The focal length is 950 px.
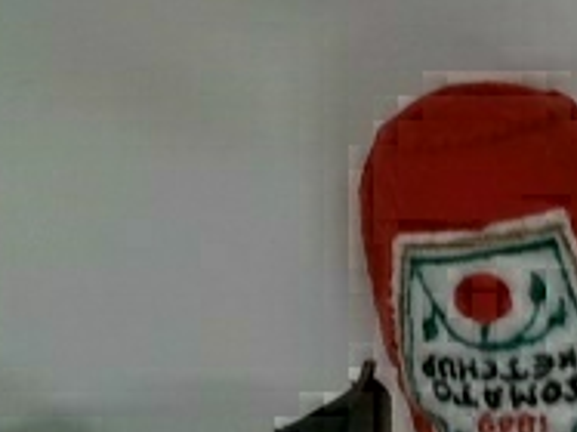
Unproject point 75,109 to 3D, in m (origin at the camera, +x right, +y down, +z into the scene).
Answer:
(-0.056, -0.028, 0.265)

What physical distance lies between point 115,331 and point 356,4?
109 millimetres

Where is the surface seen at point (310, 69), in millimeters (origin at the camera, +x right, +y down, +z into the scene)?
(6, -40, 259)

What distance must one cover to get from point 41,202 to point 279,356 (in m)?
0.075

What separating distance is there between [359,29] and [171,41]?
51mm

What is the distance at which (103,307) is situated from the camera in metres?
0.262

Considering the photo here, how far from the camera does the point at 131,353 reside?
0.855ft

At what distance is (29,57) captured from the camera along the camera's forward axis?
10.57 inches

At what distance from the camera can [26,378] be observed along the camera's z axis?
10.35 inches

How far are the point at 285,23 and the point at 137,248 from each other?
0.237 feet

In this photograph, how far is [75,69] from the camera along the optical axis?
26.7 cm

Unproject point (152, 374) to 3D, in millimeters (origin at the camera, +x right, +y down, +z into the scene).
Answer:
(-35, 42, 259)

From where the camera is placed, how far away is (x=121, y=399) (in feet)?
0.853

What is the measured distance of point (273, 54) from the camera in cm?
26.1

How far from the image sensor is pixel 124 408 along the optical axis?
260mm

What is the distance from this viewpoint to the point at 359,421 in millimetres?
136

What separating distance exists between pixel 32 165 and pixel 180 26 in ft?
0.176
